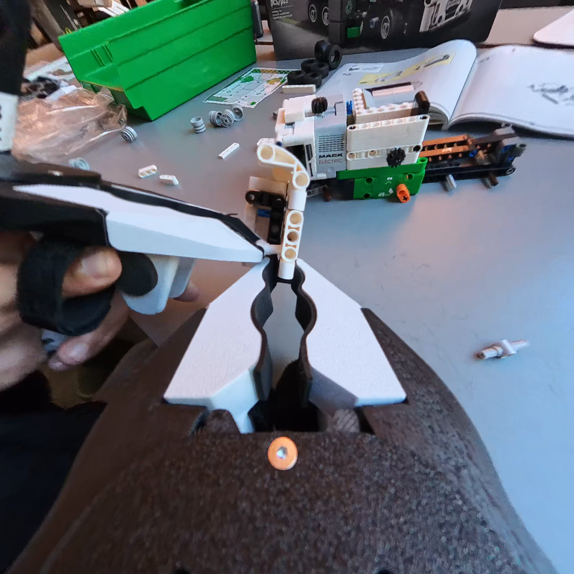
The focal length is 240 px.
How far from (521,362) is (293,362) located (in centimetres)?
12.9

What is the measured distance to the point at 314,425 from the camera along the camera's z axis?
0.444 feet

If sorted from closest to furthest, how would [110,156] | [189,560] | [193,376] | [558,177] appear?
[189,560], [193,376], [558,177], [110,156]

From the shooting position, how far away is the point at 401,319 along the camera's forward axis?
6.31 inches

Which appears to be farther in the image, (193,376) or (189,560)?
(193,376)

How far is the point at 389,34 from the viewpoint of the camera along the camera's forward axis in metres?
0.40

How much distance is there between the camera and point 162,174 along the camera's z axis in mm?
294

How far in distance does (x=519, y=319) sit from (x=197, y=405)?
0.19 metres

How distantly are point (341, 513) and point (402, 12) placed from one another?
59.4 centimetres

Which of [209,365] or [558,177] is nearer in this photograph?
[209,365]

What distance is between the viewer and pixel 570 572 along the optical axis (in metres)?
0.09

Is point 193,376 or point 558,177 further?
point 558,177

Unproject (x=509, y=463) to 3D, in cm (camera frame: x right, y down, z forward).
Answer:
(10.5, 8.4, 11.4)

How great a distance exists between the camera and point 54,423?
0.16 m

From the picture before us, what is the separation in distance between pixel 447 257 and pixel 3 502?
30.8cm

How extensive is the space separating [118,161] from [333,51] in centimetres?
37.9

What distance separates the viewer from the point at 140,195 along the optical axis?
0.13m

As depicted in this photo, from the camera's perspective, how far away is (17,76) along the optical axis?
0.12 meters

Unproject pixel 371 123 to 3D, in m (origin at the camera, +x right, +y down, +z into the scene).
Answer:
(0.062, -0.120, 0.177)

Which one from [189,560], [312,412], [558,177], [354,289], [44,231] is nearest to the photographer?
[189,560]

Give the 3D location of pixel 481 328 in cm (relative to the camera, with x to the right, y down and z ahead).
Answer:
(12.0, 2.6, 14.9)

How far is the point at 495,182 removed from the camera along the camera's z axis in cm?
20.4

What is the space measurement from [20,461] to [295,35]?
656 mm
